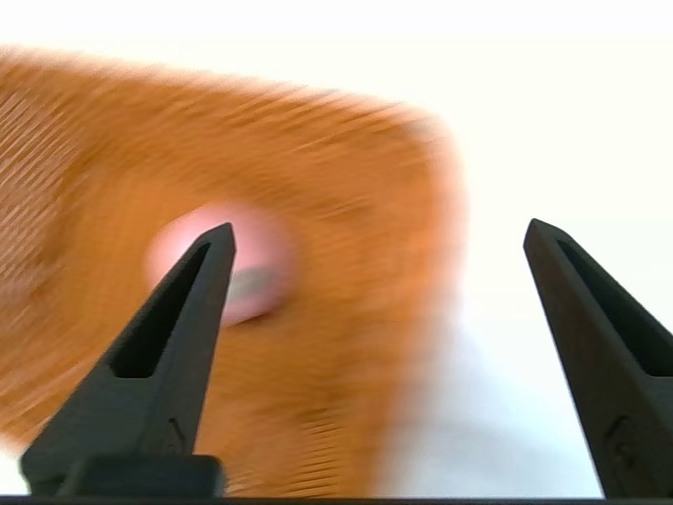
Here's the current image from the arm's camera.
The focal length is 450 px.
In this image, the depth of the surface at 258,64 is roughly 31.0 centimetres.
From the surface at 182,173 to the surface at 502,322 it is 22.1 centimetres.
The direct distance between the surface at 72,171 and the surface at 558,264 works out to 31.7 centimetres.
The distance from the camera to the surface at 182,173 comes out to 30.1 centimetres.
The image puts the surface at 502,322 at a depth of 24.8 centimetres.
By my estimate, the surface at 558,264 is 11.0 centimetres from the camera.
The depth of the surface at 72,171 is 31.2 centimetres.
